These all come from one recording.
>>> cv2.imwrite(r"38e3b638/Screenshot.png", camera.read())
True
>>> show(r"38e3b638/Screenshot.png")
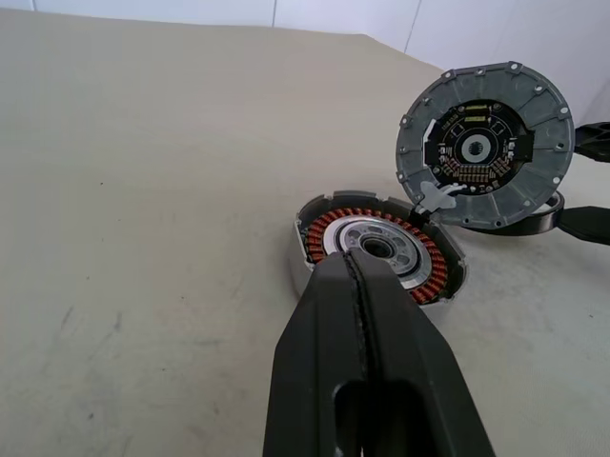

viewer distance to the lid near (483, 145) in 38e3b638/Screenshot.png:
7.3 inches.
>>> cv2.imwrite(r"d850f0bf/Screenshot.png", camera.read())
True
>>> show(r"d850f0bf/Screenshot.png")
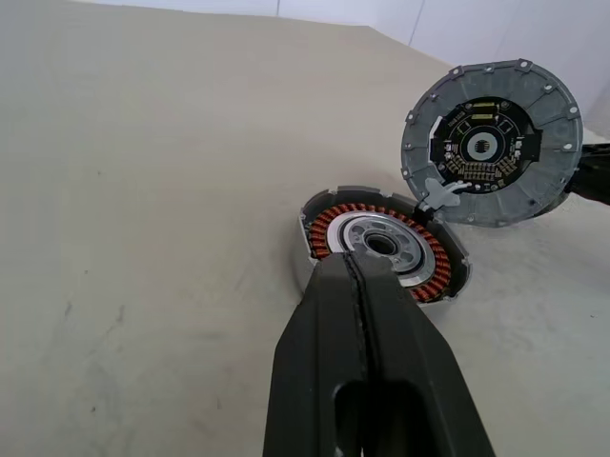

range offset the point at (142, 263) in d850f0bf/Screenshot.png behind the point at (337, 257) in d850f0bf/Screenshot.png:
3.1 inches.
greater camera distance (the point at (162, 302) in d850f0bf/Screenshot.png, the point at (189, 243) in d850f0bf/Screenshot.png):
The point at (189, 243) in d850f0bf/Screenshot.png.
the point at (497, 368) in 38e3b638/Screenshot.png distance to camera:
6.4 inches.
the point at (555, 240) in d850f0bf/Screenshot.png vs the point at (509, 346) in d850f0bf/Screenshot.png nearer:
The point at (509, 346) in d850f0bf/Screenshot.png.
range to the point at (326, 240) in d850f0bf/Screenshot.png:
6.9 inches.
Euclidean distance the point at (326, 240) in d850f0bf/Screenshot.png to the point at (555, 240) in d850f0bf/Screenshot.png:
7.1 inches.
